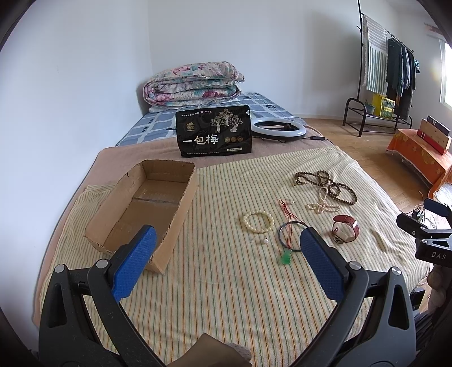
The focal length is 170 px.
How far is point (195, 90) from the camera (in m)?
1.14
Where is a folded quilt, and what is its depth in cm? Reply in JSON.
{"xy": [192, 85], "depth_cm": 110.9}
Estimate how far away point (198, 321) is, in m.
0.19
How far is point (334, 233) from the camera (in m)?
0.29
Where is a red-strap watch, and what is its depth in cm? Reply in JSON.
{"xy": [346, 231], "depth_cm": 29.0}
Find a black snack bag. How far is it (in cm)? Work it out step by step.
Position in the image: (214, 131)
Edges: (176, 134), (251, 129)
Size in pixels = sqrt((251 - 176)**2 + (134 - 129)**2) = 75 px
True size ~ 23.5 cm
Depth = focal length * true size / size in pixels = 170 * 23.5 / 75 = 53.3 cm
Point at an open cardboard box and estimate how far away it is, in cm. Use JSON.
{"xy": [169, 181], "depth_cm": 44.5}
